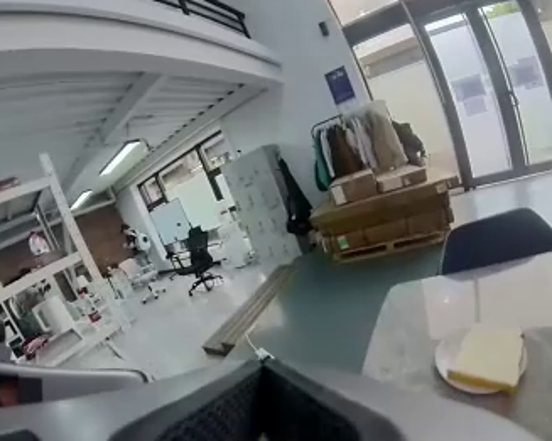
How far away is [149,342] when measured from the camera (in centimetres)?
295.0

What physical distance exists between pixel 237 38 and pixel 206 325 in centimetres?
355.3

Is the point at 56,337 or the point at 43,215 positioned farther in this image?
the point at 43,215

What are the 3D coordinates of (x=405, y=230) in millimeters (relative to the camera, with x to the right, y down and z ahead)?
(1263, 87, 2348)

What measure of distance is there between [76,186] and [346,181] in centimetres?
471.0

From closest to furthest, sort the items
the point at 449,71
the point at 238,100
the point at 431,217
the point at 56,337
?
1. the point at 56,337
2. the point at 431,217
3. the point at 449,71
4. the point at 238,100

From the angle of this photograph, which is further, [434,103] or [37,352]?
[434,103]

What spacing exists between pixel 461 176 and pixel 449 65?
1547 mm

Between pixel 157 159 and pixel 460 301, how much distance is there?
5.628m

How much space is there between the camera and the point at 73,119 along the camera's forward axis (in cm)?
239.8

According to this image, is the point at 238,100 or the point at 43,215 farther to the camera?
the point at 238,100

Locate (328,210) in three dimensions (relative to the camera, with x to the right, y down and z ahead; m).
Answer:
(0.541, -0.107, 2.619)

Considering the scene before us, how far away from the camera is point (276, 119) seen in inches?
151.48

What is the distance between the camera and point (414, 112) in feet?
10.770

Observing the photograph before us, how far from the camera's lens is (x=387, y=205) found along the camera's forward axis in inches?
91.61

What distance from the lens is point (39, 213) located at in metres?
1.369

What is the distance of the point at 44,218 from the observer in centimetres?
139.7

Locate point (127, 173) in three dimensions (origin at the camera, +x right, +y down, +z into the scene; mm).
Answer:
(-3433, -1143, 5375)

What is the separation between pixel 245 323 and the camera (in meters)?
2.363

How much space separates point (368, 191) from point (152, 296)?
4598 mm

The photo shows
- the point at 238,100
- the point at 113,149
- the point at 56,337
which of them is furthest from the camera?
the point at 238,100

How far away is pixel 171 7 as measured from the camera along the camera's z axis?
2.329 meters

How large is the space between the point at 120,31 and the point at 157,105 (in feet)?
5.634
